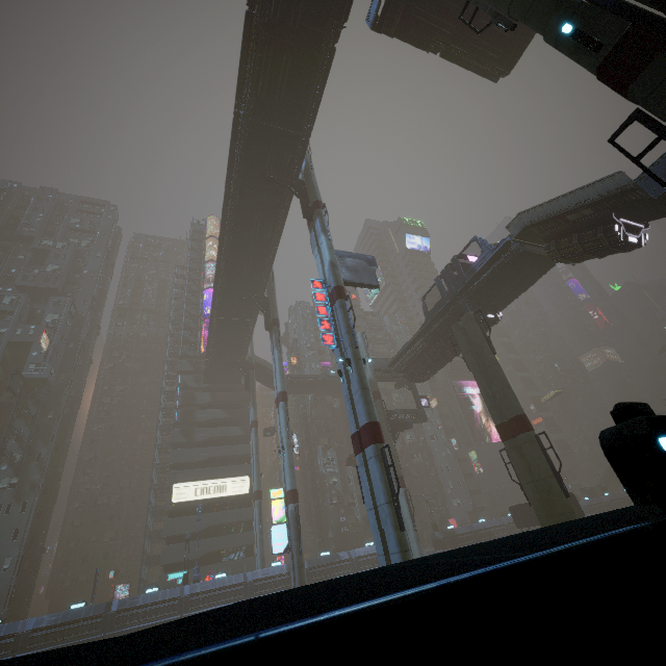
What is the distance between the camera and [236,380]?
182ft

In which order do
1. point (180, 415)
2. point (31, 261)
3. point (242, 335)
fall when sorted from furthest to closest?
point (31, 261), point (180, 415), point (242, 335)

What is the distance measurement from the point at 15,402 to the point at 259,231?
141 feet

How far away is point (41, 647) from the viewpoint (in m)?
27.0

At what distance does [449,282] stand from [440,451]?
155 feet

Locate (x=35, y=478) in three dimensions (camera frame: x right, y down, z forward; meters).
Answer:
(-38.81, 18.96, 43.50)

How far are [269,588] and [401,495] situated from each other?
17.4 meters

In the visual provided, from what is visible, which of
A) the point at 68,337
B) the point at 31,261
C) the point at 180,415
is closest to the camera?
the point at 180,415

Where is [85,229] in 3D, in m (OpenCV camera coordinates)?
(-50.70, -21.24, 68.31)

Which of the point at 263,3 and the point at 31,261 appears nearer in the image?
the point at 263,3

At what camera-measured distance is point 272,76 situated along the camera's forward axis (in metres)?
22.3

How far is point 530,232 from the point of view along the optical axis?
2312cm

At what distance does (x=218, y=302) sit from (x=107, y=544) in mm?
53008

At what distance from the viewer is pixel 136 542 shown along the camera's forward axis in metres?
62.3

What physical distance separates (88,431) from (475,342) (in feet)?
258

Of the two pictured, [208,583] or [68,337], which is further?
[68,337]

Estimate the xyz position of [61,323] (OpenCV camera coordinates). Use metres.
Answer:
(-43.20, -1.58, 53.06)

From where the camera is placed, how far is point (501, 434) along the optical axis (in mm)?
21422

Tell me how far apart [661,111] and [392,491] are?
14349mm

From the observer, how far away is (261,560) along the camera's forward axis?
123 feet

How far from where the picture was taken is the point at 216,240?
7588cm

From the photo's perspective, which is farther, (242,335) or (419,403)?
(242,335)

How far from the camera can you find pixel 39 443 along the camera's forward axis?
45.7 meters
